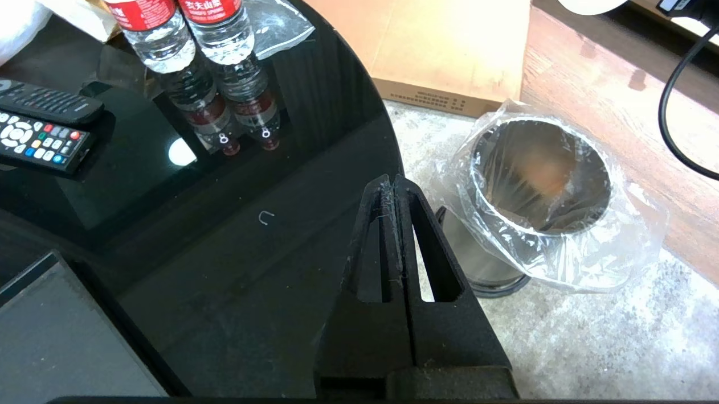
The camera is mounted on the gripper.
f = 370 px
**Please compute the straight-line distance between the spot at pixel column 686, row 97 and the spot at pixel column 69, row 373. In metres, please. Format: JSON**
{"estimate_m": 1.388}

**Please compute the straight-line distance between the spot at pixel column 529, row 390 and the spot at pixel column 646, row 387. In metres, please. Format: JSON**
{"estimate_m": 0.211}

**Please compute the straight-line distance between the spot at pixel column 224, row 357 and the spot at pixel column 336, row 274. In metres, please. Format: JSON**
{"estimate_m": 0.117}

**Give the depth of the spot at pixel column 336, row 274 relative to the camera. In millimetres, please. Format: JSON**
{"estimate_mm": 337}

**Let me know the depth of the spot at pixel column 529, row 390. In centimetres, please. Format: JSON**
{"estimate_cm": 69.7}

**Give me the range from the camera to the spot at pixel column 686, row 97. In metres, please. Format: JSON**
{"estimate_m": 1.011}

